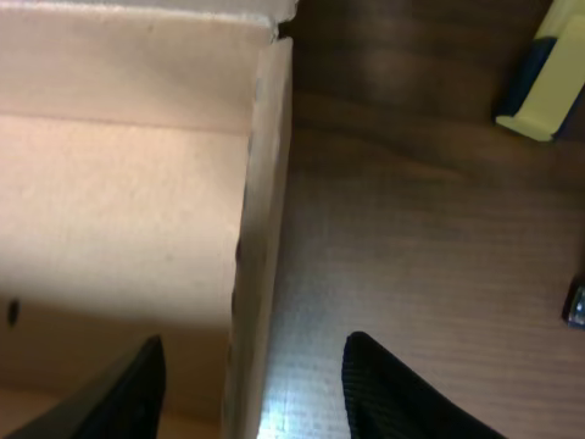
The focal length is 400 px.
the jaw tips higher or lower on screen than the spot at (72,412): higher
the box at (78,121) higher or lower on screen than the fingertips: higher
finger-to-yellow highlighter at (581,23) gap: 17 centimetres
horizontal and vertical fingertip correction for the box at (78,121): left: 8 centimetres; up: 4 centimetres
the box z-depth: 18 centimetres
